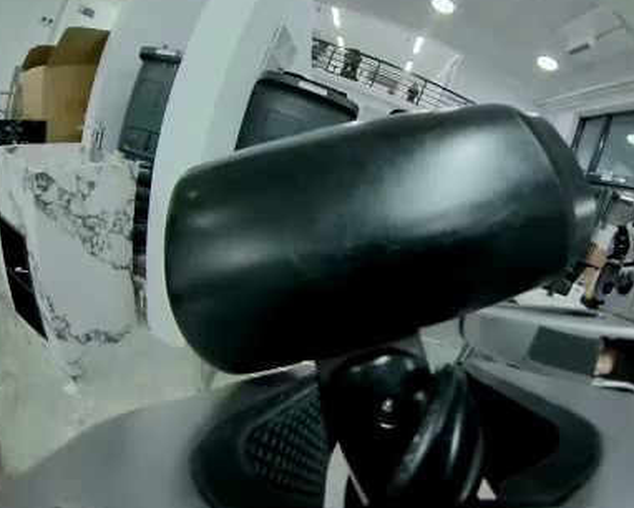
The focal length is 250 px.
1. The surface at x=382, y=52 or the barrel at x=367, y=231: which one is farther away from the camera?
The surface at x=382, y=52.
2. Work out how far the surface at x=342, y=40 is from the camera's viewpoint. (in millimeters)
About 5150 mm.
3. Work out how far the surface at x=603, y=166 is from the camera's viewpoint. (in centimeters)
About 304.8 cm.
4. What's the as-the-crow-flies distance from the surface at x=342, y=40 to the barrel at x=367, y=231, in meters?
About 7.358 m.
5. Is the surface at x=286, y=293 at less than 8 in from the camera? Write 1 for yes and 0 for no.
1
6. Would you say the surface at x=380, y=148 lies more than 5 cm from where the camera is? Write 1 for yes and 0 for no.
1
